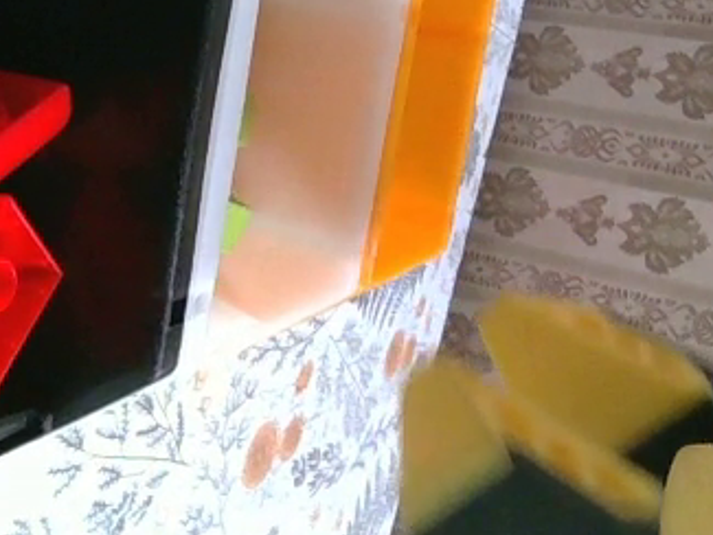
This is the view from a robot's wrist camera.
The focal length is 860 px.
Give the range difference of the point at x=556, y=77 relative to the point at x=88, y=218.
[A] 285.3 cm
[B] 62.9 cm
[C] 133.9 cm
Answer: B
